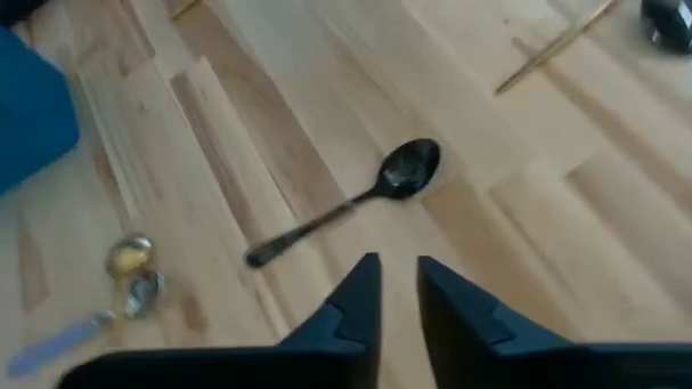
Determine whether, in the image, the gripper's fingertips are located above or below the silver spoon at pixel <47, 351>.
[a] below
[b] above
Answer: [b]
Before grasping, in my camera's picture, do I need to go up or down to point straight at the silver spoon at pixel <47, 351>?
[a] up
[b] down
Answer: [b]
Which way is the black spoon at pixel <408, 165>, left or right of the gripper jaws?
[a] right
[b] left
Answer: [a]
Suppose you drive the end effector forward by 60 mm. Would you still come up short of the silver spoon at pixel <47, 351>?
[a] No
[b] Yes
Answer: [b]
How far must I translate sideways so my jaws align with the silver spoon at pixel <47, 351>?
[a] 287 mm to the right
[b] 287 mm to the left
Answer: [b]
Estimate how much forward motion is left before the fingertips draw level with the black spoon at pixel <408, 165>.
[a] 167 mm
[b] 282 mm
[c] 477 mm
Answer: [a]
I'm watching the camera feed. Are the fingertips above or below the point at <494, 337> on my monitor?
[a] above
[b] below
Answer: [a]
